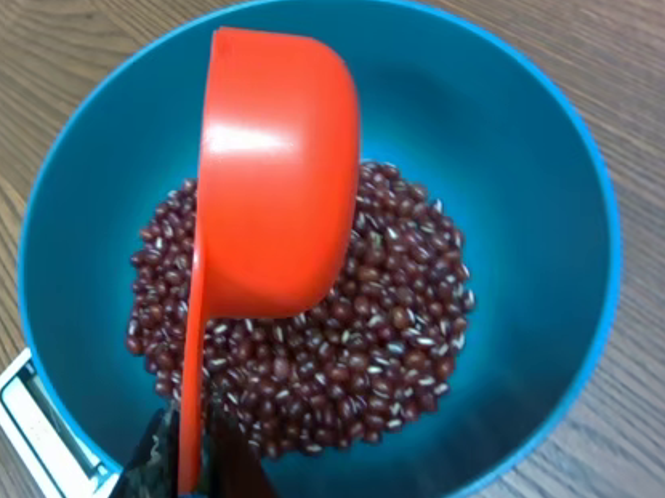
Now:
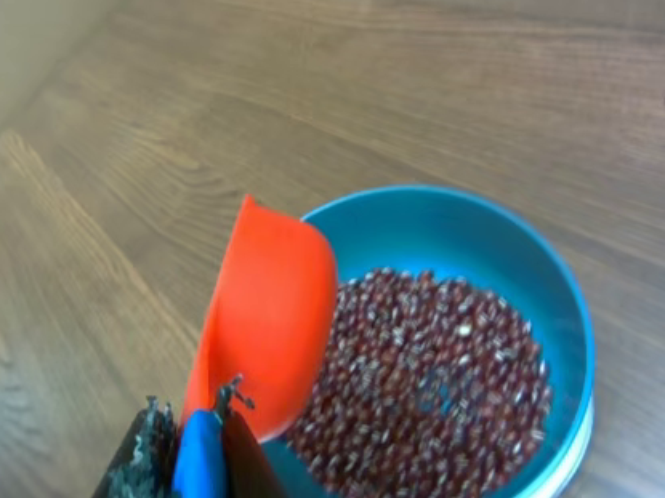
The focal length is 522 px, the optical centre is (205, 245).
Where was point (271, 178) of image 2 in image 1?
[144, 2]
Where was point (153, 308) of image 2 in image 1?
out of view
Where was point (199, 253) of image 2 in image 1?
[32, 88]
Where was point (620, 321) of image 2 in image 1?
hidden
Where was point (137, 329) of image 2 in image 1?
out of view
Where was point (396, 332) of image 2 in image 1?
hidden
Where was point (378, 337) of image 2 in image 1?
hidden
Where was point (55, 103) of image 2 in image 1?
out of view
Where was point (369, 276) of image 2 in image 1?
hidden
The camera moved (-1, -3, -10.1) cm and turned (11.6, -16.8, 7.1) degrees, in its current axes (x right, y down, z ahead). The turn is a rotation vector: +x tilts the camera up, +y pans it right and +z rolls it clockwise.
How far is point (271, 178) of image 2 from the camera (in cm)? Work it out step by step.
Same point in image 1: (144, 2)
Lens distortion: small
Without the rotation = (144, 2) rotated by (-11.6, 16.8, -7.1) degrees = (276, 120)
Parallax in y = 120 - 178 = -58 px
Pixels from centre = 120 - 245 = -125 px
Depth = (focal length * move down - pixels from centre * move ahead) / parallax = (522 * (-3) - (-125) * (-10.1)) / (-58) = (-1566 - 1262.5) / (-58) = -2828.5 / (-58) = 48.8 cm
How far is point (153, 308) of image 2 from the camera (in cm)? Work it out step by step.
Same point in image 1: out of view, so can't triangulate
Depth by eye: about 47.2 cm
